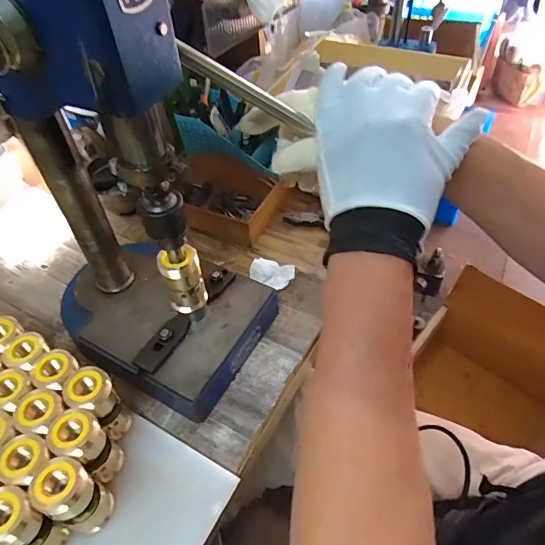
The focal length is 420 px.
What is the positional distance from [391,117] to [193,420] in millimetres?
364

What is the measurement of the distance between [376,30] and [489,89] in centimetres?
104.5

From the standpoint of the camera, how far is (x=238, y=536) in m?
0.982

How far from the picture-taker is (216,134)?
0.647m

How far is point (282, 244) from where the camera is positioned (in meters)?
0.654

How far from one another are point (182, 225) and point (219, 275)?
0.130 m

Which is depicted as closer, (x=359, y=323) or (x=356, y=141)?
(x=359, y=323)

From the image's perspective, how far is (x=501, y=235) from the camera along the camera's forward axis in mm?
387

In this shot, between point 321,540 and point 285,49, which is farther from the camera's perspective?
point 285,49

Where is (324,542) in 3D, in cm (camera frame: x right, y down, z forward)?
(2.7, 14.1, 22.1)

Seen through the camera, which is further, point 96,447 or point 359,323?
point 96,447

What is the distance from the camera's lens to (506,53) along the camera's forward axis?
2246 millimetres

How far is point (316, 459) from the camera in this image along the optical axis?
0.794 feet

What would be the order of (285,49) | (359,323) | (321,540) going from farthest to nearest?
1. (285,49)
2. (359,323)
3. (321,540)

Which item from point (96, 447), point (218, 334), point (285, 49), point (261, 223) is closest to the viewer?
point (96, 447)

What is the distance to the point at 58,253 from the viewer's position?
647 mm

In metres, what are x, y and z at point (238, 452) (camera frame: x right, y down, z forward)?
(-0.036, 0.189, 0.445)

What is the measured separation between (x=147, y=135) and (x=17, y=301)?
1.318 feet

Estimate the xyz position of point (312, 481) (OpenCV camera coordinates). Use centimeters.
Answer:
(2.2, 11.7, 23.7)

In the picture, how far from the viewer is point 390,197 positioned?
0.294 m

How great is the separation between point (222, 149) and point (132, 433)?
0.428 meters

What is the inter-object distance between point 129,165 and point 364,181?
185mm

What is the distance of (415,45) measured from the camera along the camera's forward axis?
1221mm
